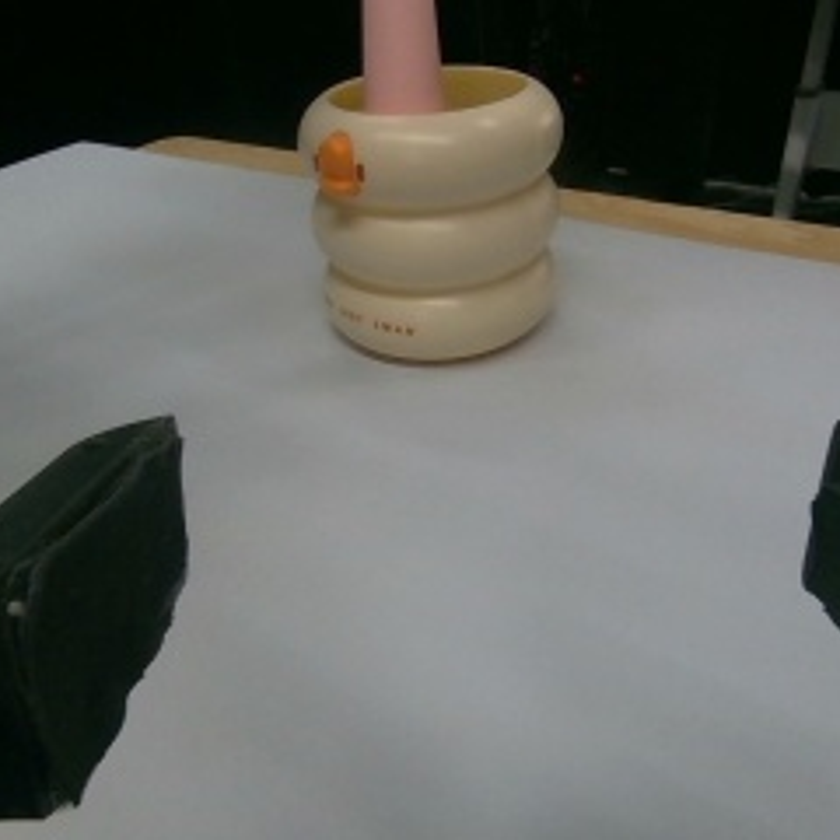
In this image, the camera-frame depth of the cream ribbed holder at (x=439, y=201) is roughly 27 centimeters.
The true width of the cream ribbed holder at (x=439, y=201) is 9 centimeters.
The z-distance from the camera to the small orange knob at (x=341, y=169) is 27 centimeters.
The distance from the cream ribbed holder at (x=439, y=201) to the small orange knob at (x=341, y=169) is 4 centimeters.
